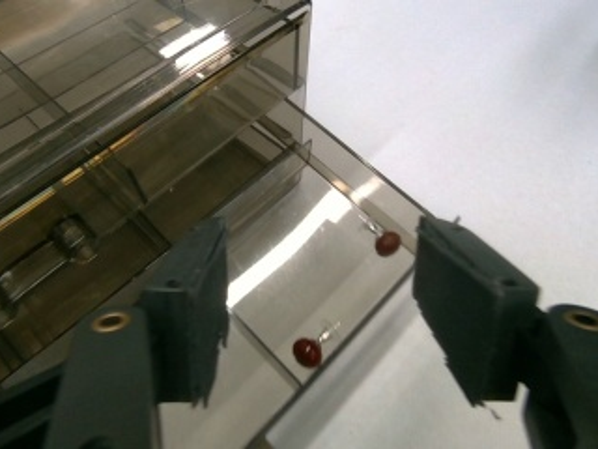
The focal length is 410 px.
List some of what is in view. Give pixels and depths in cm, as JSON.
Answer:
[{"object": "pulled-out drawer", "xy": [324, 272], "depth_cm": 19.9}]

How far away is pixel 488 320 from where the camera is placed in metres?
0.07

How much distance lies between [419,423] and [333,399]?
0.118ft

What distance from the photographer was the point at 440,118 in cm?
25.3

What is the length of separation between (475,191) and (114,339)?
210 mm

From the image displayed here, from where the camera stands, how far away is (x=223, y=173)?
21.9cm

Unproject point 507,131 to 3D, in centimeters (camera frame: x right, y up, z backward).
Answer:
(12.6, 5.6, -25.0)

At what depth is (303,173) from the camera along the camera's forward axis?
228mm

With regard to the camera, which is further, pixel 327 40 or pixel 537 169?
pixel 327 40

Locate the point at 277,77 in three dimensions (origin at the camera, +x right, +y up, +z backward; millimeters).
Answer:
(-8, 52, -143)

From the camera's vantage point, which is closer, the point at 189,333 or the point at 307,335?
the point at 189,333

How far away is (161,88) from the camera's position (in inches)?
4.45

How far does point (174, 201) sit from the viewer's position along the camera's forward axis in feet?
0.68

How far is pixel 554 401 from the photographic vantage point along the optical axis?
65 mm

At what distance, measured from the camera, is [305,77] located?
0.513 feet

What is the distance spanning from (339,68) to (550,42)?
6.13 inches

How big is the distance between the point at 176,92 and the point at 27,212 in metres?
0.05

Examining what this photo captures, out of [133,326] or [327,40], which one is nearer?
[133,326]
